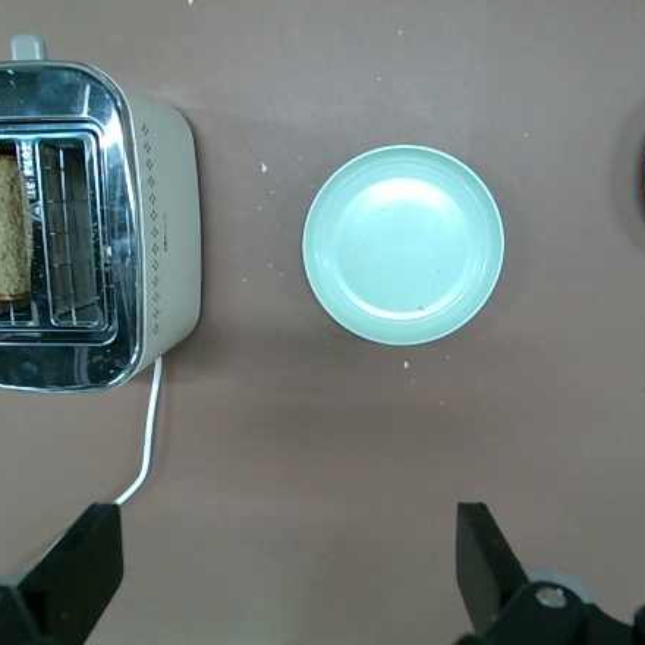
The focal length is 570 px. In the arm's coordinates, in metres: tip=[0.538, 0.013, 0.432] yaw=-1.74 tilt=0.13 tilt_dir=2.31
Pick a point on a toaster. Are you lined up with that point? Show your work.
Toaster: pixel (154, 222)
Where the gripper would land: (350, 280)
Error right in the picture ≈ -0.151 m
Error up in the picture ≈ 0.070 m
Picture right, in the arm's axes = (cos(yaw), sin(yaw)) = (cos(-1.74), sin(-1.74)) = (-0.168, -0.986)
Picture up, in the arm's axes = (-sin(yaw), cos(yaw)) = (0.986, -0.168)
Move = error right × picture right + error up × picture up = -0.151 × (-0.168, -0.986) + 0.070 × (0.986, -0.168) = (0.094, 0.137) m
Goal = tip + move = (0.538, 0.013) + (0.094, 0.137) = (0.632, 0.150) m
Distance to move = √(0.094² + 0.137²) = 0.166 m
Lined up (within 0.02 m)? 0.166 ≥ 0.02, so no
